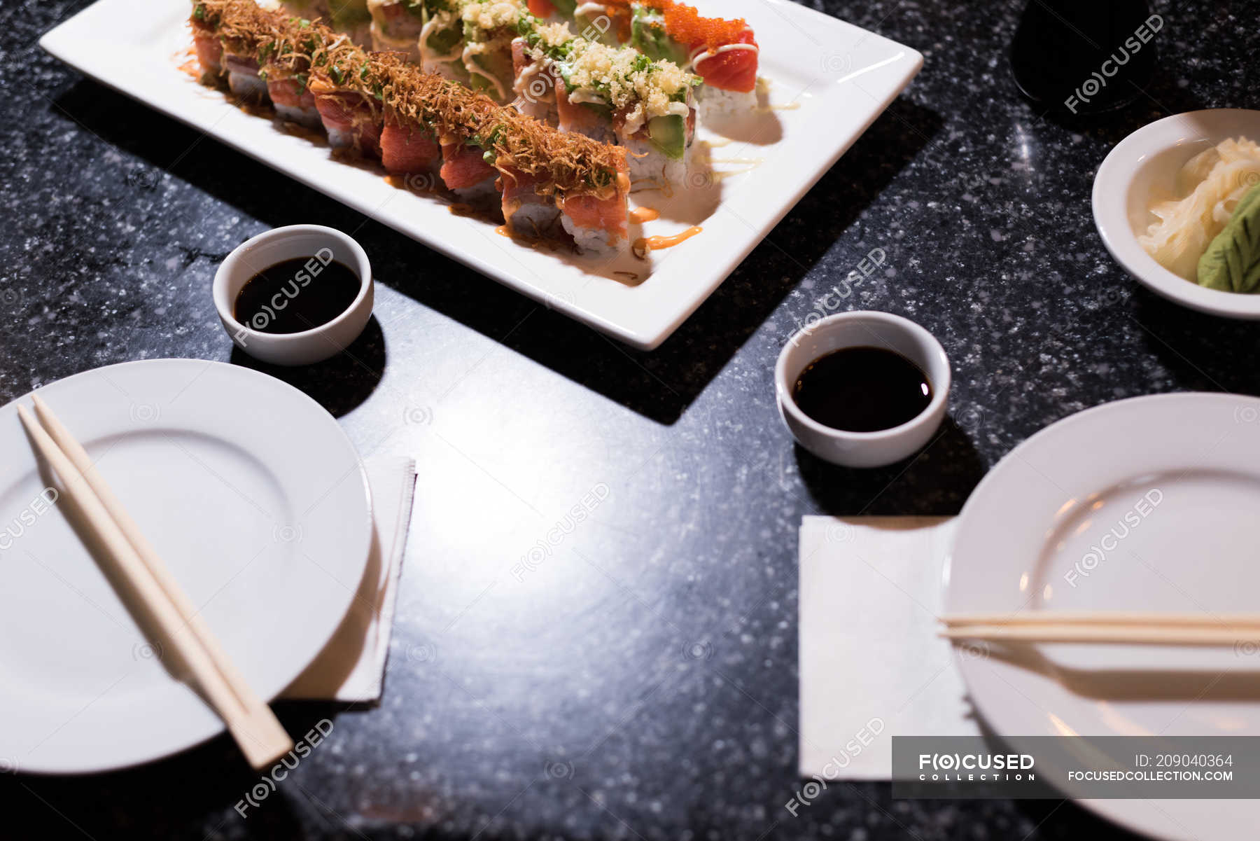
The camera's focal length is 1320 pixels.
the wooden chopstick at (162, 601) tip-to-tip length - 20.2 centimetres
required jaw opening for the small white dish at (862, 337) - 8.5 centimetres
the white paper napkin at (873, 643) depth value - 61.6 centimetres
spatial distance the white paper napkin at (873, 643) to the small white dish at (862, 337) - 15.5 centimetres
